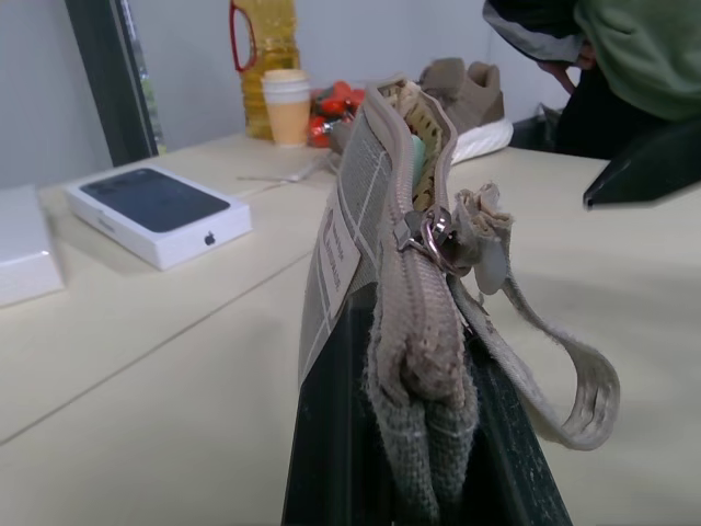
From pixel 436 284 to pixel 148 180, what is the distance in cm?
42.9

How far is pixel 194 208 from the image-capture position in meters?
0.378

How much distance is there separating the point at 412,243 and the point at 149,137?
970mm

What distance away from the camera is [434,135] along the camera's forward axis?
0.116m

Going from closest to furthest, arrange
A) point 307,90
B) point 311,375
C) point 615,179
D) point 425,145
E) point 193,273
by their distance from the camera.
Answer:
point 311,375, point 425,145, point 615,179, point 193,273, point 307,90

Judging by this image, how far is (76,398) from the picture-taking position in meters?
0.228

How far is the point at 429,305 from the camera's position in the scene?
0.063 meters

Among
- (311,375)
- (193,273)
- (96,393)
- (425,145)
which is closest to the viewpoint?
(311,375)

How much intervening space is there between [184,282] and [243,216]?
0.291ft

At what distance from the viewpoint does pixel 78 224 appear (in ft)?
1.367

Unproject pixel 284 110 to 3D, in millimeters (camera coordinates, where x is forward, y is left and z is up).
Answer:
(613, 92, 221)

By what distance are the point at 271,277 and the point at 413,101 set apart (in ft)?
0.704

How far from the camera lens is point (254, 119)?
0.676 metres

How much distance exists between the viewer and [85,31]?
0.779 metres

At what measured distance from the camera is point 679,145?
15.0 cm

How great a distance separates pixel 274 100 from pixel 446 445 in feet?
2.030

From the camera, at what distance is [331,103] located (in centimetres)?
63.4

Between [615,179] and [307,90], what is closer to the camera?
[615,179]

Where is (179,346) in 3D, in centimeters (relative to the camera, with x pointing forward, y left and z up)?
(26.0, 10.2, -4.8)

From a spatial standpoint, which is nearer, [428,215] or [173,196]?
[428,215]

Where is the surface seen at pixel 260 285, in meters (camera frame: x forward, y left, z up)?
(0.316, 0.065, -0.014)

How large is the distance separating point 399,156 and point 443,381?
61 millimetres
